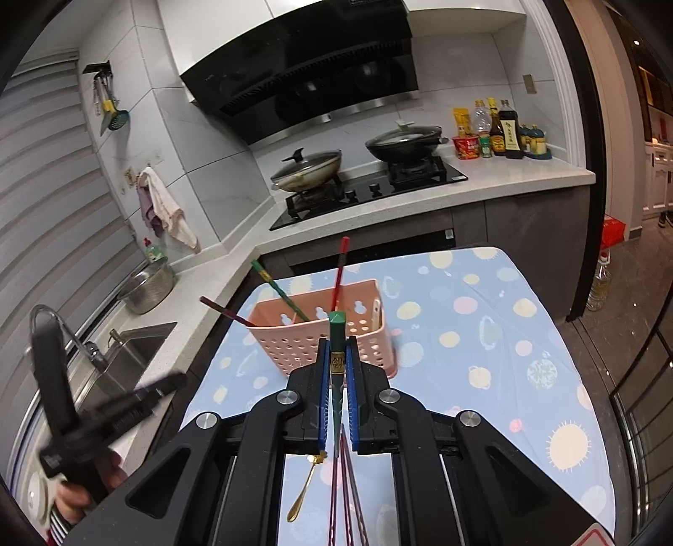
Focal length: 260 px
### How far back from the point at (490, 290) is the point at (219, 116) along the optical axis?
About 50.2 cm

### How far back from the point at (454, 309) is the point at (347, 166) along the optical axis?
About 82.4 cm

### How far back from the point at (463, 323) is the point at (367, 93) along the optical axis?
About 54.6 cm

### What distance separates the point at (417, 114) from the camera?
About 104.9 cm

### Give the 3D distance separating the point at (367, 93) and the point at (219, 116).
About 69.2 cm

